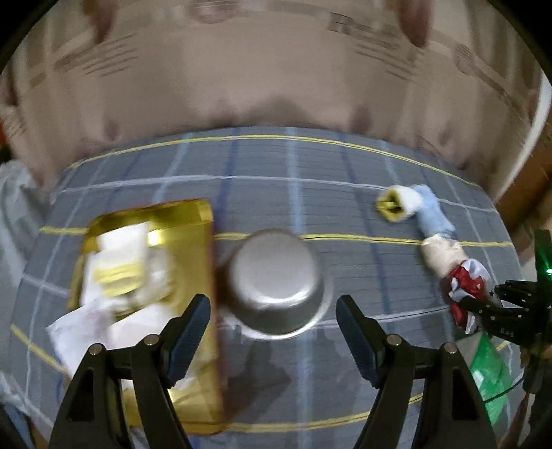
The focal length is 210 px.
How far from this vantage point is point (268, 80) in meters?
0.300

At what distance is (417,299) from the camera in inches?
8.61

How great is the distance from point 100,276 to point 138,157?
298 millimetres

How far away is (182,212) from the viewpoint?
0.773 ft

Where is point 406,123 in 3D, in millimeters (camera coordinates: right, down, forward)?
(303, -257, 357)

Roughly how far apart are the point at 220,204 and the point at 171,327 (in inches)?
8.87

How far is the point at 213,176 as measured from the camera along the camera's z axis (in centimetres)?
31.5

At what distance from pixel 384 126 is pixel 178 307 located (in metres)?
0.496

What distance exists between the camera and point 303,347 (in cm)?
18.9

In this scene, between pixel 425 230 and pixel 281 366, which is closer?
pixel 281 366

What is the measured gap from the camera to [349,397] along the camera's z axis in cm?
15.7

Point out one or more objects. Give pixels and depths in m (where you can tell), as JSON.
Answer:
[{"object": "gold tray", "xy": [203, 248]}, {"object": "bowl", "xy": [276, 283], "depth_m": 0.185}]

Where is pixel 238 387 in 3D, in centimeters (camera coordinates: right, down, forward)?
(-3.2, 14.2, 16.3)

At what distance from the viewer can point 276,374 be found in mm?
173

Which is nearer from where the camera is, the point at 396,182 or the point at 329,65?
the point at 329,65

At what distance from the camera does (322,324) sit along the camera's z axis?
20.2cm

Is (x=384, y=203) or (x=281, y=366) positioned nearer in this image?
(x=281, y=366)

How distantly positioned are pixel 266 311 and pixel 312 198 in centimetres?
18.5
